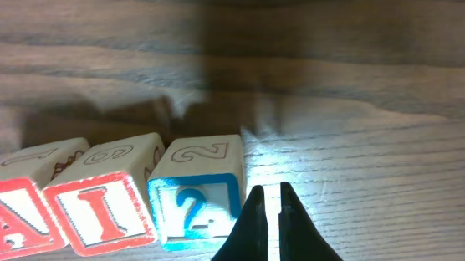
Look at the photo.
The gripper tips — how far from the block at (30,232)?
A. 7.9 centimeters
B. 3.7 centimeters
A
